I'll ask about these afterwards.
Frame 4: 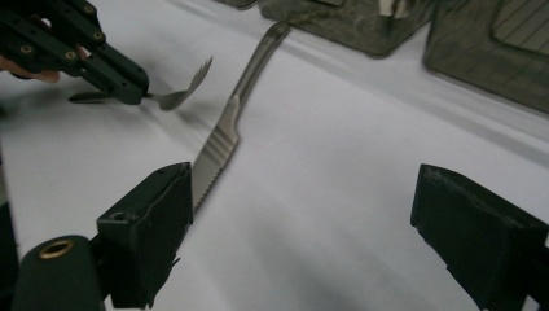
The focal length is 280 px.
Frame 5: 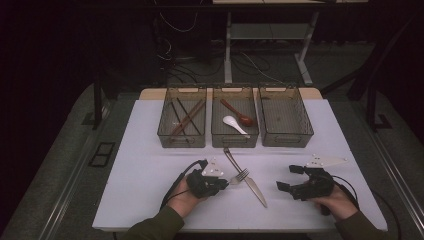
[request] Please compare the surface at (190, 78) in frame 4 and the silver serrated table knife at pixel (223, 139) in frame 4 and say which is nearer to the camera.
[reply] the silver serrated table knife at pixel (223, 139) in frame 4
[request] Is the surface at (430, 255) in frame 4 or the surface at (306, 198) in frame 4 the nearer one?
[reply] the surface at (430, 255) in frame 4
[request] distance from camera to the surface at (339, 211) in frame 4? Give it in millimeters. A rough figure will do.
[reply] 143 mm
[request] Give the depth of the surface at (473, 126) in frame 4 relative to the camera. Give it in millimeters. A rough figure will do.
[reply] 156 mm
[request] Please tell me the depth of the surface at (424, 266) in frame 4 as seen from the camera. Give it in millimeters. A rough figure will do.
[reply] 120 mm
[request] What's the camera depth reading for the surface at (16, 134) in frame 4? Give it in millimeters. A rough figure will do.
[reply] 255 mm
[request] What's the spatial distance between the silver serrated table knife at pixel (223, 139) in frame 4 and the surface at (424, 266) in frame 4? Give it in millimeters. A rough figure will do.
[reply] 132 mm
